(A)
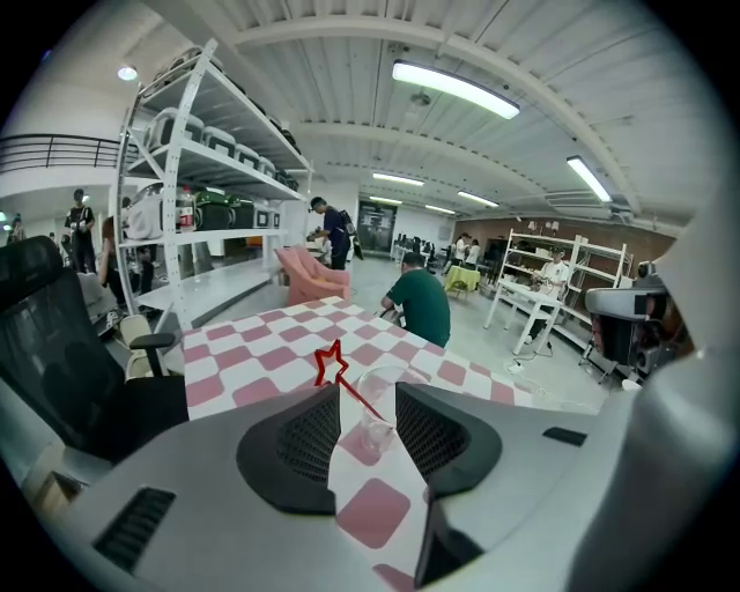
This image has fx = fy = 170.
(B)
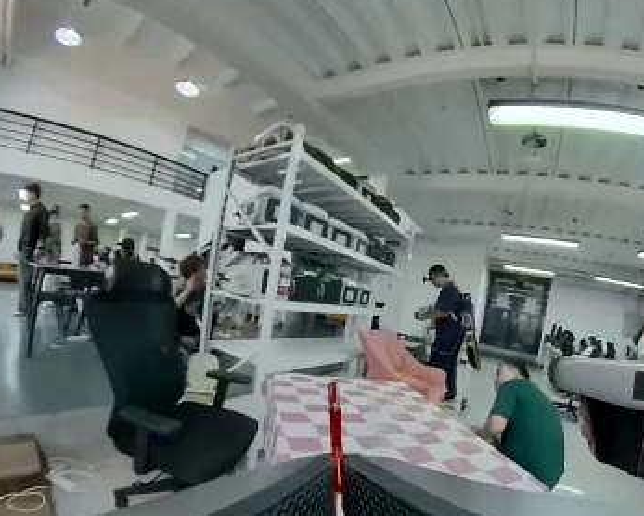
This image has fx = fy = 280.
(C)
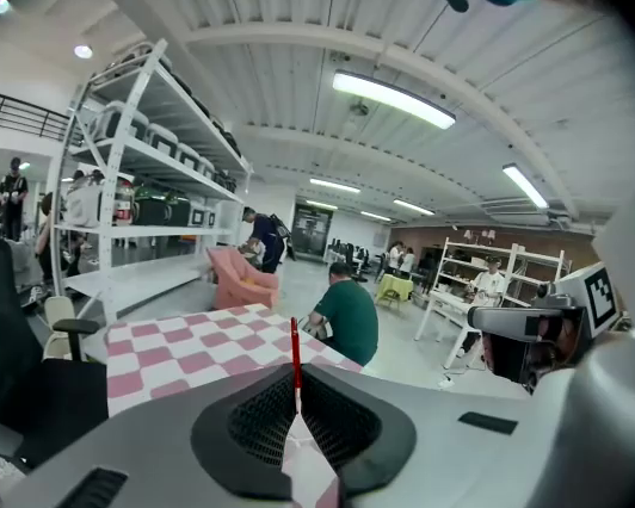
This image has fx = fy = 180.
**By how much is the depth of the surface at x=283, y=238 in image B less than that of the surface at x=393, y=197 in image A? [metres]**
3.85

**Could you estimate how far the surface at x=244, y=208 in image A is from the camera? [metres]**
1.10

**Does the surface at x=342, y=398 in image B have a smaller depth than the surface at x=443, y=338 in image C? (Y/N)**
Y

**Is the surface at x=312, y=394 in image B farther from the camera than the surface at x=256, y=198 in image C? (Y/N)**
N

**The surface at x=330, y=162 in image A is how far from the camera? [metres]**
3.92

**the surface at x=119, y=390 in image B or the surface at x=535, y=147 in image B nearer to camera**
surface at x=119, y=390 in image B

